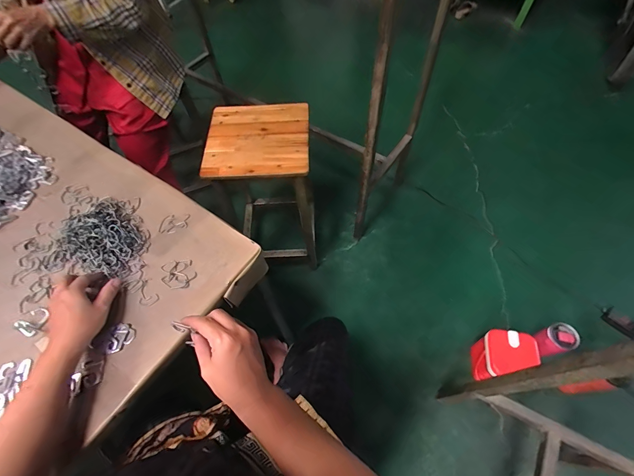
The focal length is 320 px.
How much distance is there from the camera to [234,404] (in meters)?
0.337

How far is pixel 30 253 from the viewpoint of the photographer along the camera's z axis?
567 millimetres

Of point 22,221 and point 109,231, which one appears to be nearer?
point 109,231

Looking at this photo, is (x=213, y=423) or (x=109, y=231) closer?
(x=213, y=423)

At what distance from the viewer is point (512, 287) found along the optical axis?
1.399 metres

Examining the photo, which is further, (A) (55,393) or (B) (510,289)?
(B) (510,289)

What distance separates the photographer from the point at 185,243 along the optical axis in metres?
0.574

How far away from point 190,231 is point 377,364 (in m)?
0.897

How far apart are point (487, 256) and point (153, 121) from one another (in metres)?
1.443

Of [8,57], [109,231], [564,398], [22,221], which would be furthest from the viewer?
[564,398]

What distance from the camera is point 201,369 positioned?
1.181 ft

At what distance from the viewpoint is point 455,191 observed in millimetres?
1663

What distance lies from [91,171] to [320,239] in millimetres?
1036

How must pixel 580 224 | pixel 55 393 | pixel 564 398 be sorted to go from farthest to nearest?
pixel 580 224, pixel 564 398, pixel 55 393

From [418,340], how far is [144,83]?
4.273ft

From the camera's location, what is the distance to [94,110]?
1.000 metres

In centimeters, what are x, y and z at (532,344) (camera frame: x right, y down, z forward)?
(70.5, 34.9, 104.4)

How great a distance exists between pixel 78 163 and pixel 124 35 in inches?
18.87

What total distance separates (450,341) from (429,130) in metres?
1.209

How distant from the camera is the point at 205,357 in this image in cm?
36.4

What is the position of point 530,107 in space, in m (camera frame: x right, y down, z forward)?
(1.267, -0.774, 1.889)

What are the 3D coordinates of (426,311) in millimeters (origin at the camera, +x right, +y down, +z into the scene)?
(449, 300, 1307)

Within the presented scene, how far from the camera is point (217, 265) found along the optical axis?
54.2 centimetres
